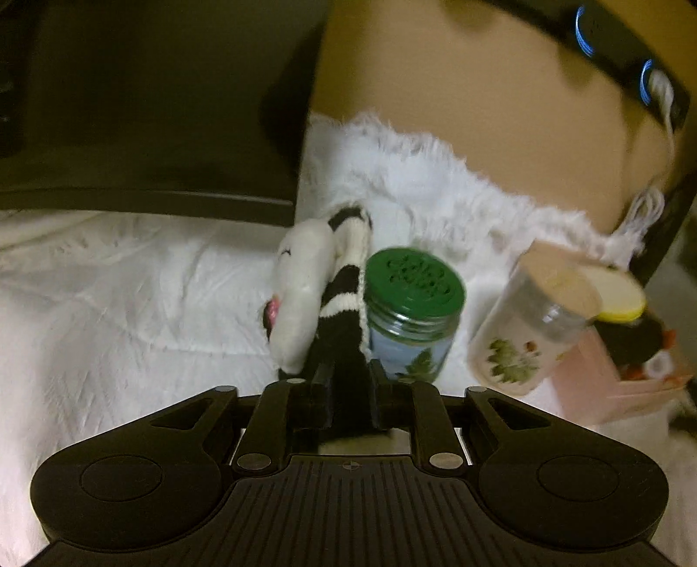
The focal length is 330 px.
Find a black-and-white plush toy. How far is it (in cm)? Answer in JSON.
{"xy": [316, 322], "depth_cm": 17.8}
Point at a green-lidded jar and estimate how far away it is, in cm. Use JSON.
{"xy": [414, 296], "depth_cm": 18.3}
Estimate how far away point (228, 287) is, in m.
0.255
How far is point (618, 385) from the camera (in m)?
0.179
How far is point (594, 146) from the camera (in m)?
0.306
